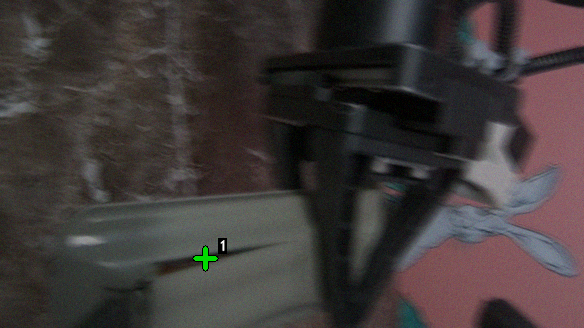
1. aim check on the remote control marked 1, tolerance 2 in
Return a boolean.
true
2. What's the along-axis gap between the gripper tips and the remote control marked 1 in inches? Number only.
1.0
